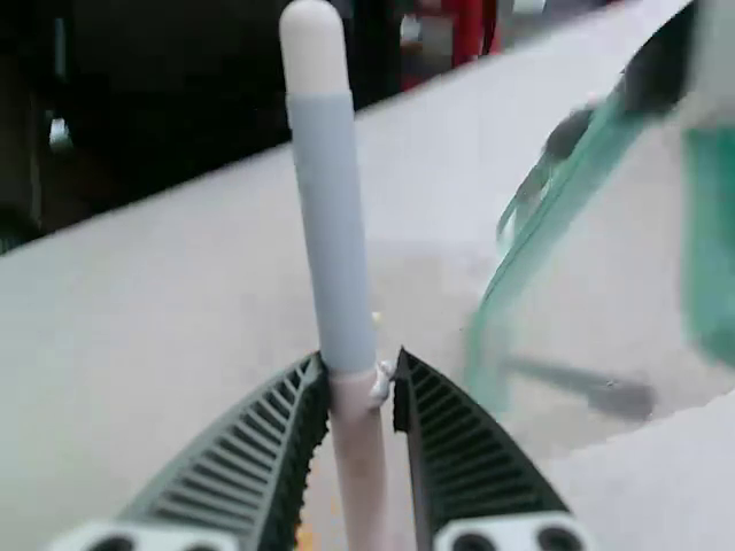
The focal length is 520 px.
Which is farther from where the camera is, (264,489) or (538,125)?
(538,125)

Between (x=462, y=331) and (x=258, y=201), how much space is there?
0.724ft

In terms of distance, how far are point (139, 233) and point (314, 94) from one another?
410 mm

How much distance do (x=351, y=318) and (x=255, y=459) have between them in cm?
4.1

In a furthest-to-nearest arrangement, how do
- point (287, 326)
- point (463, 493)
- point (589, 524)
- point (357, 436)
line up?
point (287, 326), point (589, 524), point (357, 436), point (463, 493)

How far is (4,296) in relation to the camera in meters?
0.445

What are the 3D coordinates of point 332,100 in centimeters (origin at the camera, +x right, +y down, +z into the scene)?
(-0.8, -3.7, 10.8)

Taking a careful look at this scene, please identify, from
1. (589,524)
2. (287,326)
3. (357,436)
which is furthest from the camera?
(287,326)

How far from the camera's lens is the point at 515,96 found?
19.86 inches

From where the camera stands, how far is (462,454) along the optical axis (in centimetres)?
9.5

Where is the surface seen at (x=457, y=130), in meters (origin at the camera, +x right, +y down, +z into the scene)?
(0.084, -0.138, 0.490)

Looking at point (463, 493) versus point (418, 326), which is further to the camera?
point (418, 326)

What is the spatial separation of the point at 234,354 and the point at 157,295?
92 millimetres

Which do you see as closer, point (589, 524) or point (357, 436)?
point (357, 436)

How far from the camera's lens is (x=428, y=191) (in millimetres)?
456

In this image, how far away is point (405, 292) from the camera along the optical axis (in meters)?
0.405

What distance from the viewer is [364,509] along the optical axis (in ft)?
0.458

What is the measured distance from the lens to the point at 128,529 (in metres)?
0.073

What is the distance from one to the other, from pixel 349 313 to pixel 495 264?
307 mm

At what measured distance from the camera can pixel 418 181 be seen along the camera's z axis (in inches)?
18.22

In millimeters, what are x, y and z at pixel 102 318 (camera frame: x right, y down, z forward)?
(-216, 34, 422)

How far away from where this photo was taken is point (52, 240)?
0.474 meters

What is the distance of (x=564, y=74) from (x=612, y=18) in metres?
0.111
